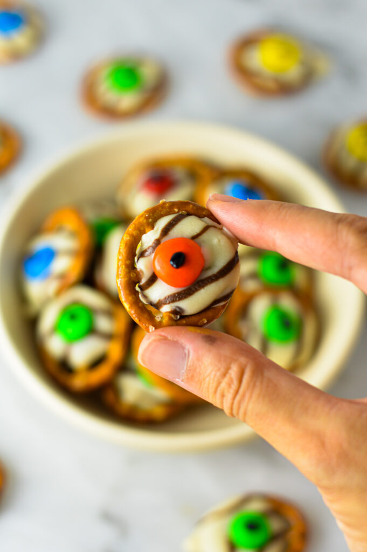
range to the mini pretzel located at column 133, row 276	20 cm
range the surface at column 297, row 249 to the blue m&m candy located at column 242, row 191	6 cm
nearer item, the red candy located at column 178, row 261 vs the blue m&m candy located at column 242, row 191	the red candy
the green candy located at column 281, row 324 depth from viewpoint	25 cm
